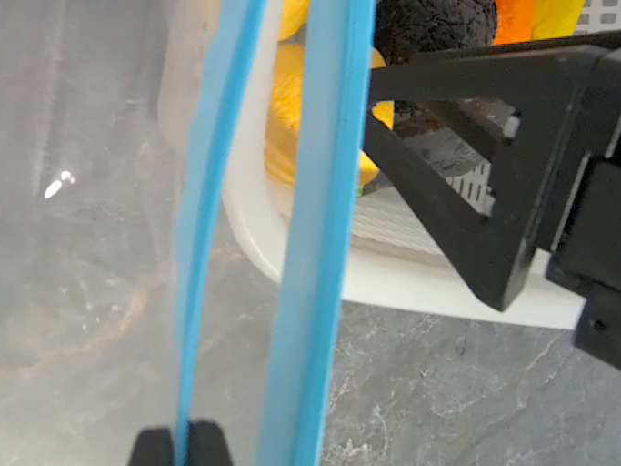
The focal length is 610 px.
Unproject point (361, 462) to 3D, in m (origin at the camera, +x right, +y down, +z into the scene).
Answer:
(0.023, 0.115, 0.382)

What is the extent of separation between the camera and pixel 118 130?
0.24 m

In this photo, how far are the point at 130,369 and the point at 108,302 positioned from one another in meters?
0.03

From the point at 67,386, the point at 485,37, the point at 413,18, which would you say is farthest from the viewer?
the point at 485,37

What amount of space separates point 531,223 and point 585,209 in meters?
0.01

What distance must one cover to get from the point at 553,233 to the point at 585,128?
0.03m

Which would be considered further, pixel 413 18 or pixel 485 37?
pixel 485 37

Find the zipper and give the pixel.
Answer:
(217, 144)

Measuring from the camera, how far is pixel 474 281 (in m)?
0.19

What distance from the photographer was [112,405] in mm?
260

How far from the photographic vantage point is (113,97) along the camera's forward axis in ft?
0.78

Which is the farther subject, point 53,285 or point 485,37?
point 485,37

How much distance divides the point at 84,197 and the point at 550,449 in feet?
1.40

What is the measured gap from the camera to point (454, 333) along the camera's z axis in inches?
17.03

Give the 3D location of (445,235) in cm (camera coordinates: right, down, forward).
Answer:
(3.7, -0.1, 19.4)

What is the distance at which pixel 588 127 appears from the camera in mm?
161

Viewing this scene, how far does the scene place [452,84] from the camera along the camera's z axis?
0.19 metres

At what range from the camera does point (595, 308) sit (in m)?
0.17
